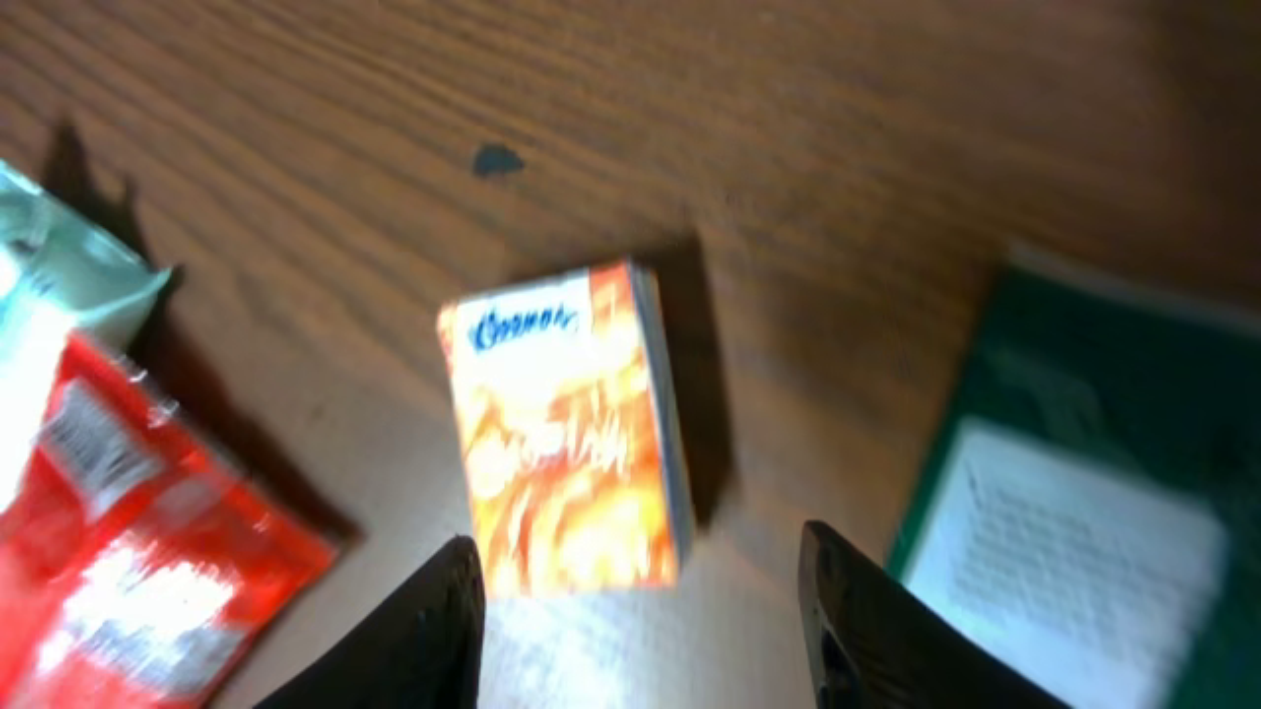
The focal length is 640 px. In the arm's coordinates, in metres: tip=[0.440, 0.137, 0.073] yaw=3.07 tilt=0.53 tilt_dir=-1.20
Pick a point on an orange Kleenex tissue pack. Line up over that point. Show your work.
Orange Kleenex tissue pack: at (554, 343)
Where the gripper would land: (679, 517)
Gap right in the image ≈ -0.029 m
Gap up in the image ≈ 0.040 m
Image right, in the arm's axes = (cos(yaw), sin(yaw)) = (cos(3.07), sin(3.07)) = (-0.997, 0.072)
Image up, in the arm's axes = (-sin(yaw), cos(yaw)) = (-0.072, -0.997)
Move = gap right × image right + gap up × image up = -0.029 × (-0.997, 0.072) + 0.040 × (-0.072, -0.997) = (0.026, -0.042) m
Target = tip + move = (0.440, 0.137) + (0.026, -0.042) = (0.466, 0.095) m
Length of the move = √(0.026² + (-0.042)²) = 0.049 m
Lined up already (within 0.02 m)? 0.049 ≥ 0.02, so no
